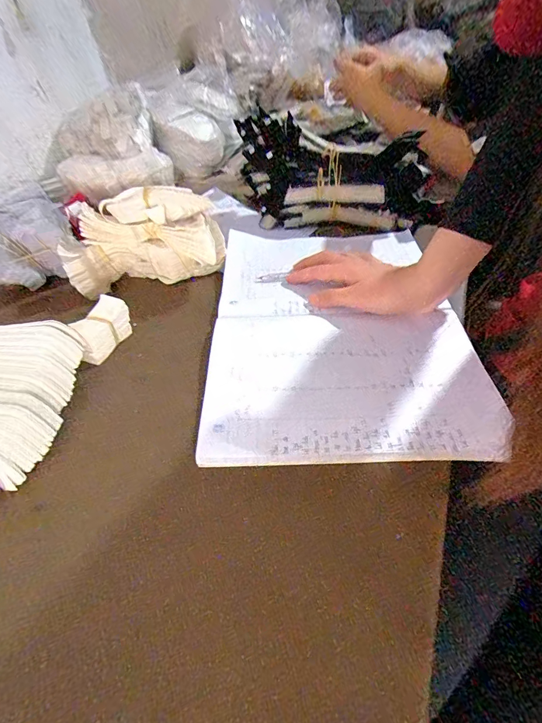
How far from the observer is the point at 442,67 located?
104.8cm

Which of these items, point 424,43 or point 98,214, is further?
point 424,43

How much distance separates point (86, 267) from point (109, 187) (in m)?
0.218

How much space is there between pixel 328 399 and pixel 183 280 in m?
0.259

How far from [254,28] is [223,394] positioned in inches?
38.28

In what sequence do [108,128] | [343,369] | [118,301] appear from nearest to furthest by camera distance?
[343,369] → [118,301] → [108,128]

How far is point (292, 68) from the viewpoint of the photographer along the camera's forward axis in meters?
0.971

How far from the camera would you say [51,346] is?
0.338 m

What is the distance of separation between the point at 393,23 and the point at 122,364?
5.137 feet

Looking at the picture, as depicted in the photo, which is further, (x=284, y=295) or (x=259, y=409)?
(x=284, y=295)

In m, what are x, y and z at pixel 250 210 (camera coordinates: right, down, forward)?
(-0.033, -0.251, 0.614)

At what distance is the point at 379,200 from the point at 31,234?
1.463 feet

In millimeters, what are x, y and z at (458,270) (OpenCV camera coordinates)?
(180, -87, 355)

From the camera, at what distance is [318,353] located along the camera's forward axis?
35.6 cm

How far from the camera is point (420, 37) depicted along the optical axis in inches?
41.27

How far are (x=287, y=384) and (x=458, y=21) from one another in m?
1.367

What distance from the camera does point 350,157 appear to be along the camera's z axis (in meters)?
0.511

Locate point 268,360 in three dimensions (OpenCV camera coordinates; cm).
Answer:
(-0.2, -0.1, 35.2)

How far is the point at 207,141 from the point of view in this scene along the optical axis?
2.127 ft

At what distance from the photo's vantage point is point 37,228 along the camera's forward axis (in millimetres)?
453

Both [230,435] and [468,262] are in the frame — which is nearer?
[230,435]

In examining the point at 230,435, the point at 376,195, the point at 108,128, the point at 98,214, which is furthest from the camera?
the point at 108,128

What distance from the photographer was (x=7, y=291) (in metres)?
0.452
